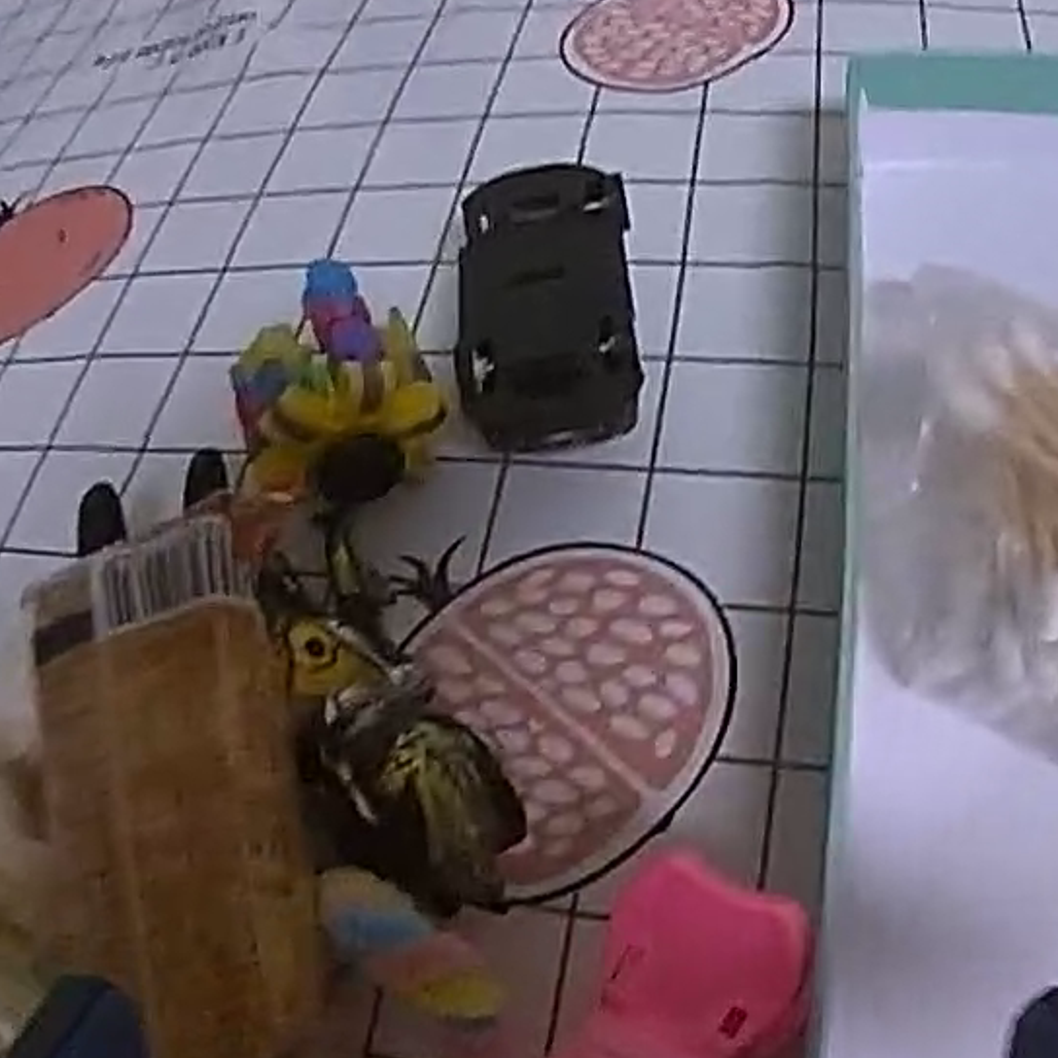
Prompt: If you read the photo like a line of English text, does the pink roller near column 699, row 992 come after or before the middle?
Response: after

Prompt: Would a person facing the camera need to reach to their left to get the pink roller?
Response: yes

